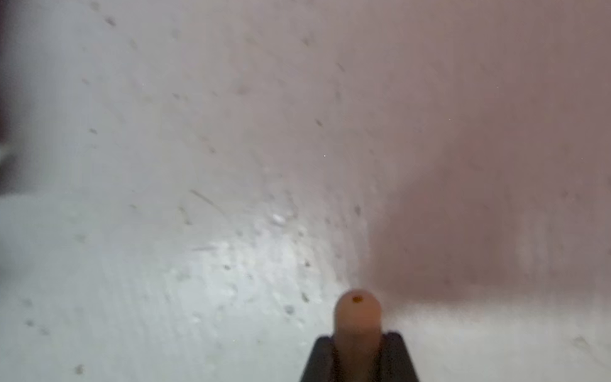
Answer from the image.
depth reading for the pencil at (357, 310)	0.086 meters
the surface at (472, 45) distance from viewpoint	0.083 meters
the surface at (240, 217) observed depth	0.113 meters
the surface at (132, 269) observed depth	0.127 meters
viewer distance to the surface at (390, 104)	0.093 meters
